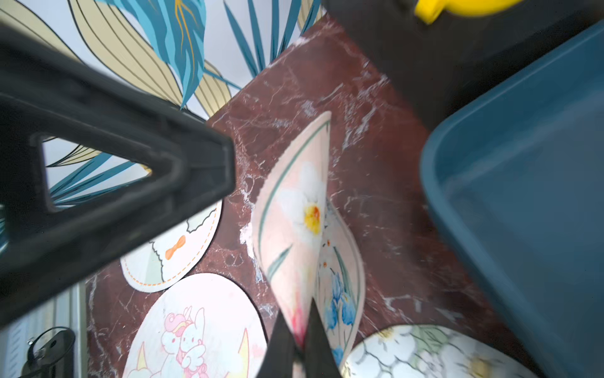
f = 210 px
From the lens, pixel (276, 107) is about 0.328m away.
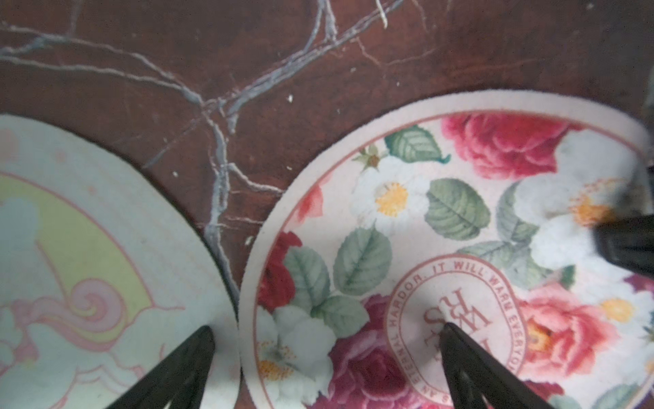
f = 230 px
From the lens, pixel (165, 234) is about 0.089m away.
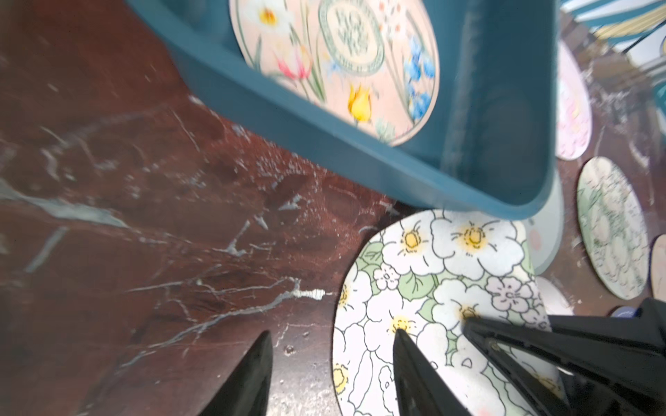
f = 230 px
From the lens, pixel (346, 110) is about 0.172m away.
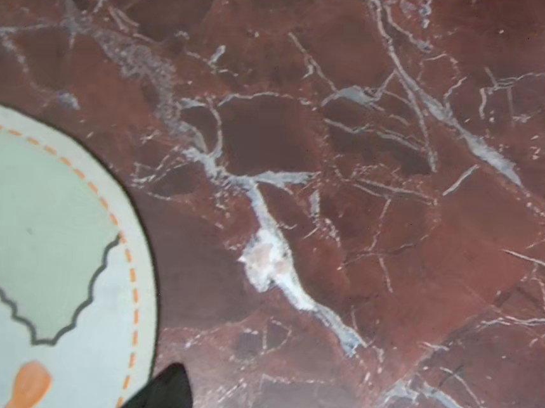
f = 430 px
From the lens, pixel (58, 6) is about 0.221m away.
